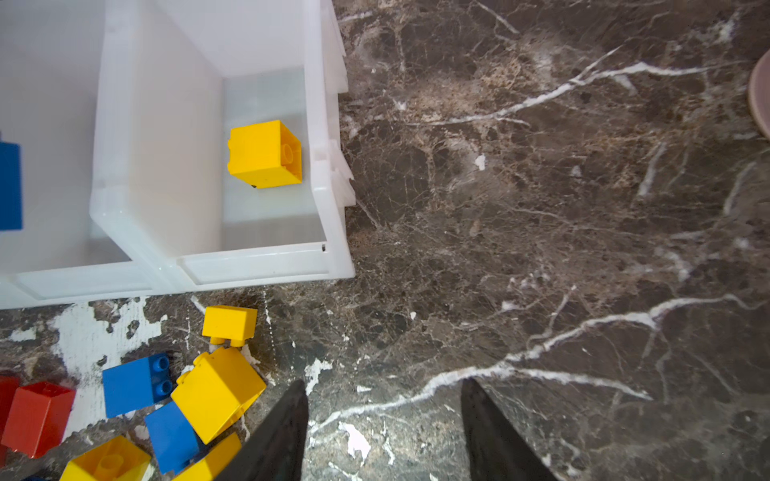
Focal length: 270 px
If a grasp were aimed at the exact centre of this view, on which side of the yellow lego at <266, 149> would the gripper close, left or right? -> right
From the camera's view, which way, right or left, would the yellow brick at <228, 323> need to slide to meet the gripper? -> right
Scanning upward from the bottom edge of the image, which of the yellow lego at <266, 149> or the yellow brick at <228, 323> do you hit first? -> the yellow brick
